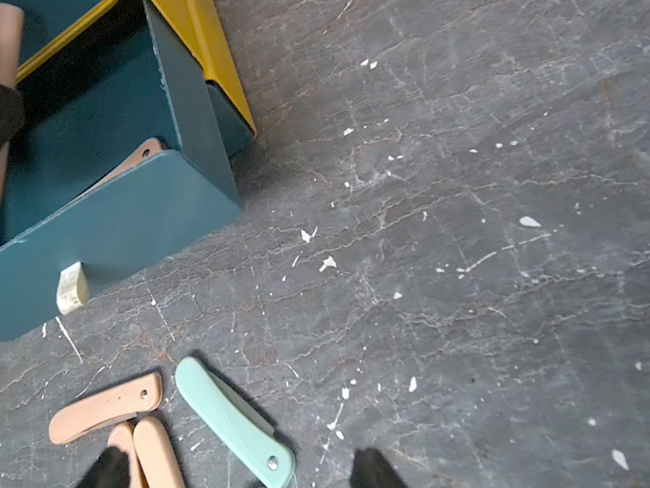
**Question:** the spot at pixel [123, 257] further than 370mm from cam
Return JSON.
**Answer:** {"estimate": false}

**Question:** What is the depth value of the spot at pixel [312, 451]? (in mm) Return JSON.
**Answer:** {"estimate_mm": 264}

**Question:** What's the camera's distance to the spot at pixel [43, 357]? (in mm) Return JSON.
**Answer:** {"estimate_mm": 346}

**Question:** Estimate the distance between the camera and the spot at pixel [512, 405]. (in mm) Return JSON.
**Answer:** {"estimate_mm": 244}

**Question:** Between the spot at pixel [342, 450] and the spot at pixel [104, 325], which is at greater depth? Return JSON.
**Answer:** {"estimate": "spot at pixel [104, 325]"}

